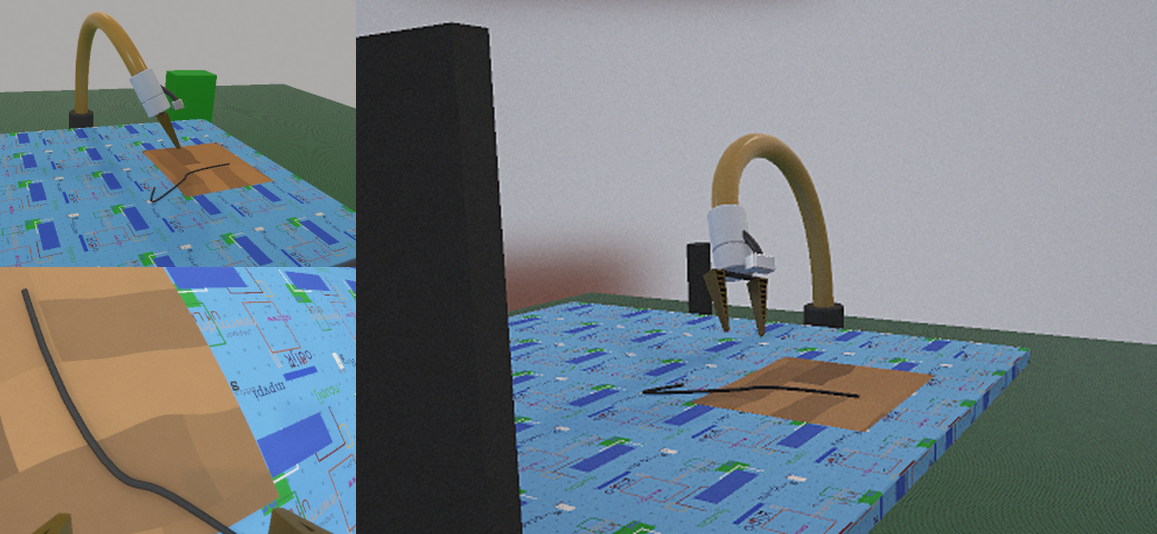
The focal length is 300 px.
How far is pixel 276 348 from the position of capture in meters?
0.271

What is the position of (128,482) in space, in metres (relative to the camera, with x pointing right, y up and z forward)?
(-0.028, -0.047, 0.165)

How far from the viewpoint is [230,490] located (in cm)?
19.3

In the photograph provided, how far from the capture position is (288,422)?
0.781 ft

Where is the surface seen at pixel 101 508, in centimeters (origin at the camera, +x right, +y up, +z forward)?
(-4.3, -6.1, 15.8)

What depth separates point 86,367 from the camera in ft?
0.628

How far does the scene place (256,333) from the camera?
269 millimetres

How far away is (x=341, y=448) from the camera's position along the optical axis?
0.829ft

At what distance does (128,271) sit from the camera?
24.5 cm

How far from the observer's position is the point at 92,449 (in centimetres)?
16.7

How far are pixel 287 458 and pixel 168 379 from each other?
0.366 ft

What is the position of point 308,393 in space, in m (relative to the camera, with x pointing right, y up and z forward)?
(0.123, 0.007, 0.263)

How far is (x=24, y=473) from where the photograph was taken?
149mm
